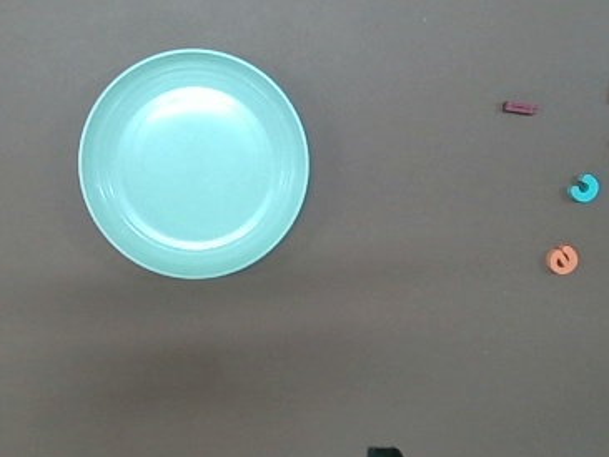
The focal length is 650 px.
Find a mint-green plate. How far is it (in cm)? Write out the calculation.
Pixel: (192, 143)
Opposite edges: (79, 164), (308, 164)
Span in pixels = 308 - 79 = 229 px
True span ≈ 19.7 cm
Depth = focal length · true span / span in pixels = 650 · 19.7 / 229 = 55.9 cm
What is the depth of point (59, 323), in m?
0.596
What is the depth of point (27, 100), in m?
0.569
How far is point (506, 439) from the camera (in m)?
0.615
